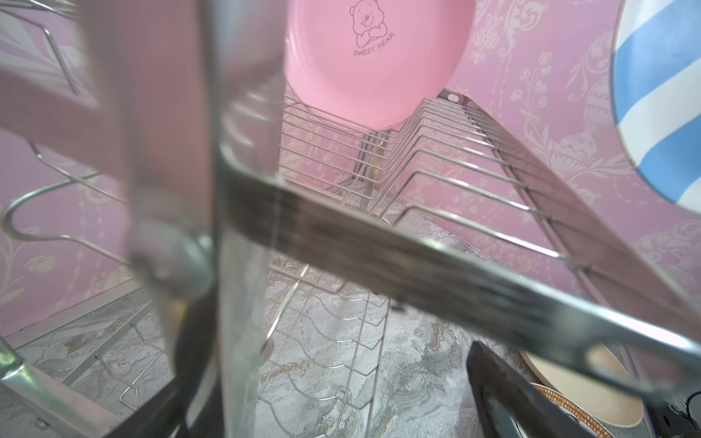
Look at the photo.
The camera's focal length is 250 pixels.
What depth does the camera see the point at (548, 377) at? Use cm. 40.9 cm
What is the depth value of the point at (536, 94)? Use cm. 55.2 cm
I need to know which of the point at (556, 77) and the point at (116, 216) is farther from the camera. The point at (556, 77)
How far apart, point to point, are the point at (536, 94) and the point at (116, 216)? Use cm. 80.9 cm
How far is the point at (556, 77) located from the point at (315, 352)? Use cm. 69.7 cm
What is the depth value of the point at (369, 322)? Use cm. 41.0 cm
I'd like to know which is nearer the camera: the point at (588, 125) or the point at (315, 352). The point at (315, 352)
